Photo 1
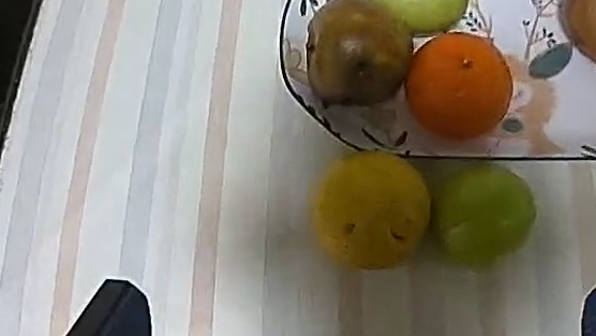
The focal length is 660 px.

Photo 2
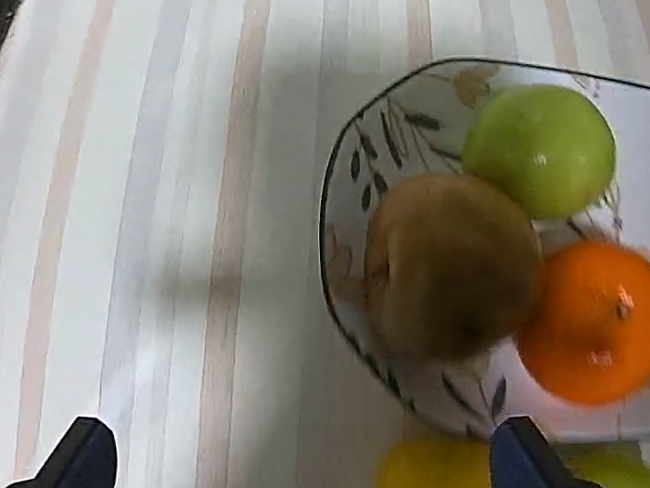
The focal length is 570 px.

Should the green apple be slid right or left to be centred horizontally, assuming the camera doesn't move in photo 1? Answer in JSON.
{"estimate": "left"}

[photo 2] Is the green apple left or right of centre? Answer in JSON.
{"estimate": "right"}

